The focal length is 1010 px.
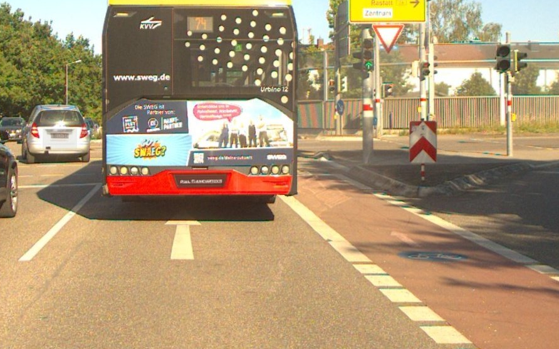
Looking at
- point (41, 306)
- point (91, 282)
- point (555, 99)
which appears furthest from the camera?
point (555, 99)

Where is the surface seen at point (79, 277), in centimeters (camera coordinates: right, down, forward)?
(-180, 88, 911)

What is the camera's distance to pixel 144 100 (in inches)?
498

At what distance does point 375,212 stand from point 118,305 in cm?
763

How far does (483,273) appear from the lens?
9695mm

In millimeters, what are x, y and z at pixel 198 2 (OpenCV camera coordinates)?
(-1015, -2053, 12582)

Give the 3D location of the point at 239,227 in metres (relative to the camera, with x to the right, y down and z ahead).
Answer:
(-0.52, 0.65, 13.07)

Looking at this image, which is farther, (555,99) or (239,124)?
(555,99)

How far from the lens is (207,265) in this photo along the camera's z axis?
986 centimetres

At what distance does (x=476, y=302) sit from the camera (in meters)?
8.27

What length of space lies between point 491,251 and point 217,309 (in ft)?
14.5

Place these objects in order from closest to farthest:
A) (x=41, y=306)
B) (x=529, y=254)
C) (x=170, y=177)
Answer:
(x=41, y=306), (x=529, y=254), (x=170, y=177)

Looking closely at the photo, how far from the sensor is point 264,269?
9.68 metres

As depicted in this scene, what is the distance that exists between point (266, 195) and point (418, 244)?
2.47 metres

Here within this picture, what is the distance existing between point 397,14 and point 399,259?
16.4 metres

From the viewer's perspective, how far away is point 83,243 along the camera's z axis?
11.3 m

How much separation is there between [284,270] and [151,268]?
49.7 inches

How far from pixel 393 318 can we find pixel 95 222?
6442mm

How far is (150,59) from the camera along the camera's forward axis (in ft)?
41.4

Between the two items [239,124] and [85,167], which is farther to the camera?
[85,167]

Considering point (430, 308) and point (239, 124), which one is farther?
point (239, 124)

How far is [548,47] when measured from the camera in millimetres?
61646

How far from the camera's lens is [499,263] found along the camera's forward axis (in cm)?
1031
